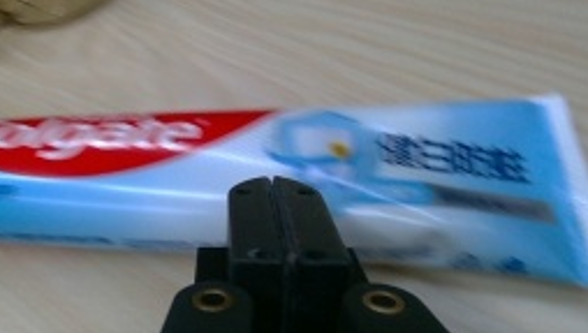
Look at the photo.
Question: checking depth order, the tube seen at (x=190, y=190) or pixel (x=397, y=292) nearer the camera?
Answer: pixel (x=397, y=292)

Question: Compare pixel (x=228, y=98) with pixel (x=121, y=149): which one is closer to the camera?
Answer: pixel (x=121, y=149)

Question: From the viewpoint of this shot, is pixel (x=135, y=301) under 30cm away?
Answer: yes

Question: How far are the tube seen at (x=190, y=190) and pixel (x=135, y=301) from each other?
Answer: 4.7cm

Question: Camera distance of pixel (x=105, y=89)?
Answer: 18.9cm

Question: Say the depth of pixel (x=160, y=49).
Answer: 19.9cm

